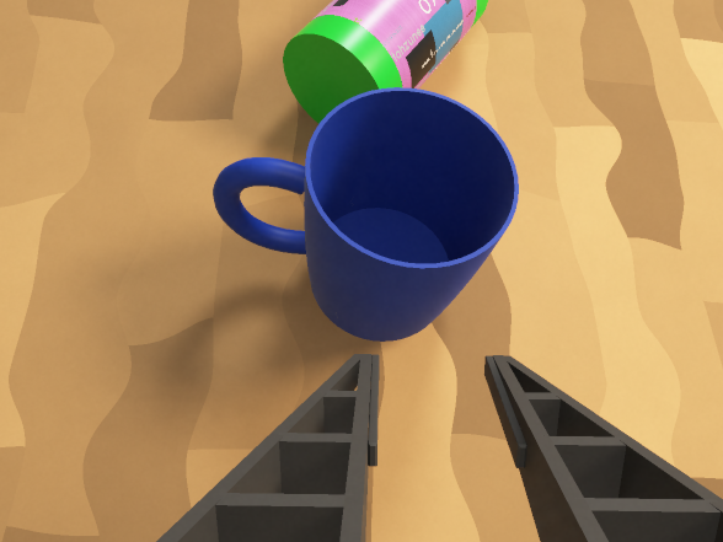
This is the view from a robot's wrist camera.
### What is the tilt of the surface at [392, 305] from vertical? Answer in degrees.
2

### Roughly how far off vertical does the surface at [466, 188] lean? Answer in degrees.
3

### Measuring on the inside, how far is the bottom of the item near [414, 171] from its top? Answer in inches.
2.9

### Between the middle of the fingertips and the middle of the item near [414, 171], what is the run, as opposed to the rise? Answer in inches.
2.9

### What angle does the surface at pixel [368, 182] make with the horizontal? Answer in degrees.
86

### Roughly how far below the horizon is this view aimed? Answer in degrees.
63

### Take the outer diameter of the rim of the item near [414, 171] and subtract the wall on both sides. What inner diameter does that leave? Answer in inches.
2.7

